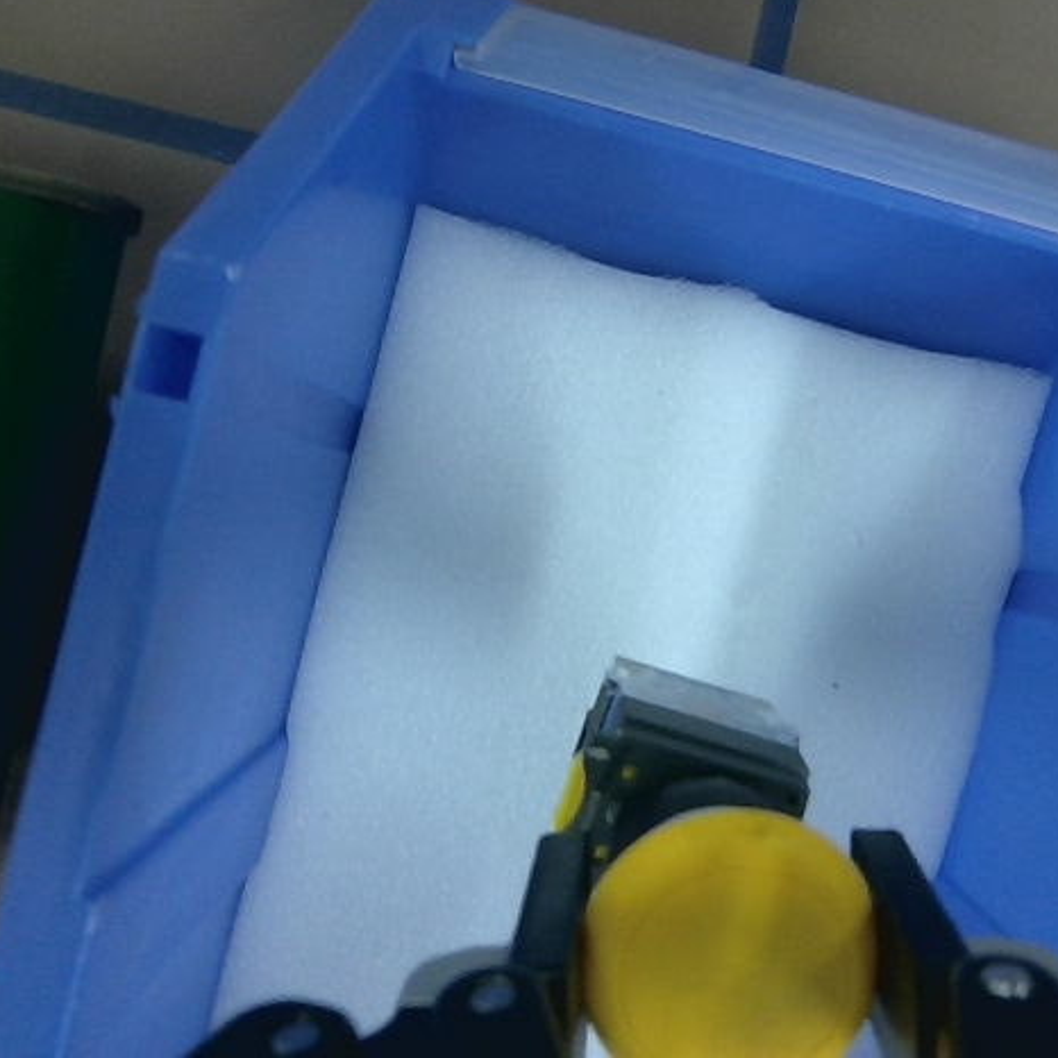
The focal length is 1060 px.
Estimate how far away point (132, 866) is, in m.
0.17
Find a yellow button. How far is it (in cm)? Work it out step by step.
Pixel: (729, 927)
Opposite edges: (584, 933), (872, 933)
Size in pixels = 872 − 584 = 288 px
True size ≈ 3.6 cm
Depth = focal length × true size ÷ size in pixels = 1060 × 3.6 ÷ 288 = 13.2 cm
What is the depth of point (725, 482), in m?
0.27
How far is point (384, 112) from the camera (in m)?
0.21
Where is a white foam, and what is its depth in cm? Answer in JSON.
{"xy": [718, 489], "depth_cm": 27.1}
